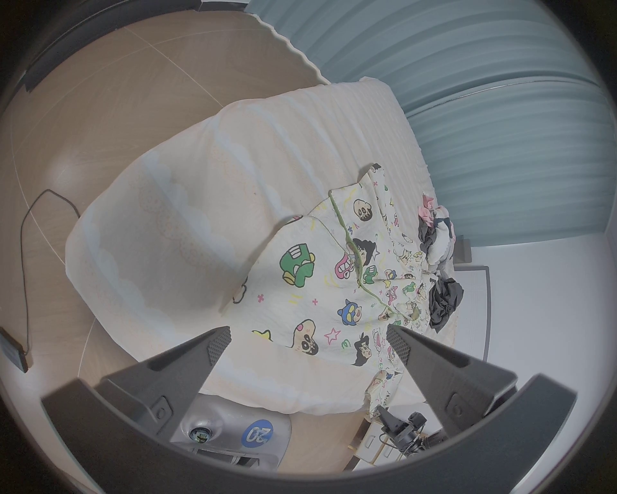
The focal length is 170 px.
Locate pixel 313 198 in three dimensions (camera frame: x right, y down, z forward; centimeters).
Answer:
(0.6, -6.2, 21.2)

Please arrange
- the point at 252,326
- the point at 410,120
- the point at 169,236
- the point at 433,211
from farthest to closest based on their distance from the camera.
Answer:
the point at 410,120 > the point at 433,211 > the point at 252,326 > the point at 169,236

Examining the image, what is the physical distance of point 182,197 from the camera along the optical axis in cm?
11.5

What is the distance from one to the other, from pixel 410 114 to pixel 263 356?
1.62 metres

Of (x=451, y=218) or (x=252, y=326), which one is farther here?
(x=451, y=218)

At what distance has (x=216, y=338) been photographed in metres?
0.07

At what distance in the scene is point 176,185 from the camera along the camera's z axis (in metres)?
0.11

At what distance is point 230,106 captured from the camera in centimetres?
15.4

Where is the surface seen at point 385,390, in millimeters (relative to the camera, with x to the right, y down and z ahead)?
(201, 376, 324)

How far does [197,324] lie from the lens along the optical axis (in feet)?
0.38

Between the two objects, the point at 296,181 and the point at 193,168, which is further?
the point at 296,181

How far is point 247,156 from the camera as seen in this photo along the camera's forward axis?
15.7 centimetres

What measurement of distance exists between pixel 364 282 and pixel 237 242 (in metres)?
0.21

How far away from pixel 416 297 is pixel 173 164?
1.985 ft

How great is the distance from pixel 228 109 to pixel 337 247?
0.22 meters

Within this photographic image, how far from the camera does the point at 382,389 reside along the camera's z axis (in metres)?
0.31

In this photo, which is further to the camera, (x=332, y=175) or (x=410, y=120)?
(x=410, y=120)

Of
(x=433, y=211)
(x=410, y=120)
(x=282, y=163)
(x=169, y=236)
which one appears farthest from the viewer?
(x=410, y=120)

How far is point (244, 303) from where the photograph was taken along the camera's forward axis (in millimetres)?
142

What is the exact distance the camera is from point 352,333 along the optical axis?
0.769 feet

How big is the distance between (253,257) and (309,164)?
14.8 centimetres

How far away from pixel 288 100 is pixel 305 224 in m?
0.21

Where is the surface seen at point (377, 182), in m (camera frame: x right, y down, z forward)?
(0.131, -0.122, 0.294)
